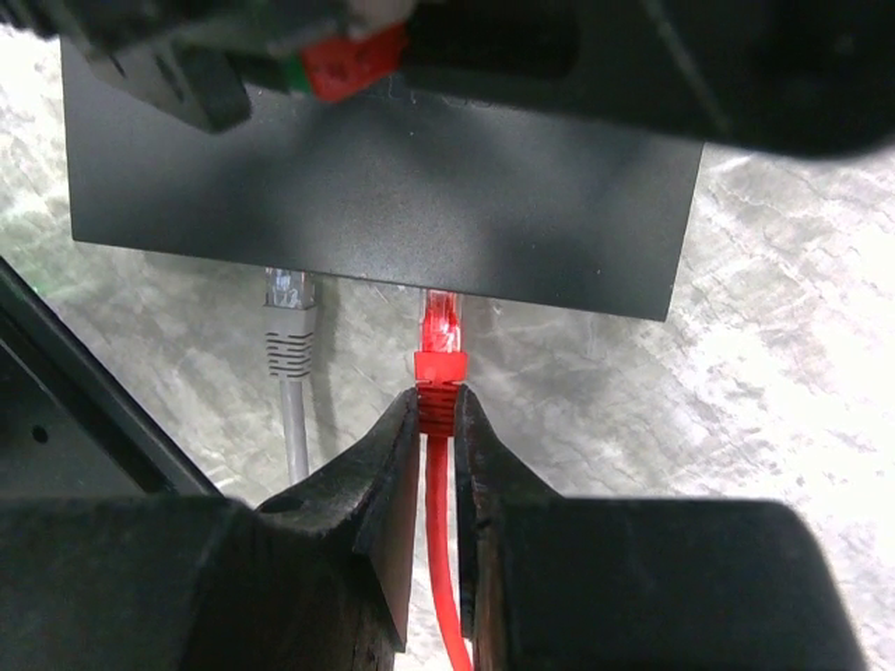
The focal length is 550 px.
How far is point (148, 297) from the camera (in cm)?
17.8
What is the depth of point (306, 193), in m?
0.130
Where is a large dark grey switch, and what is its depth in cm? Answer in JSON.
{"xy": [396, 185], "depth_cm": 12.8}
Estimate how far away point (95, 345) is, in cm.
18.5
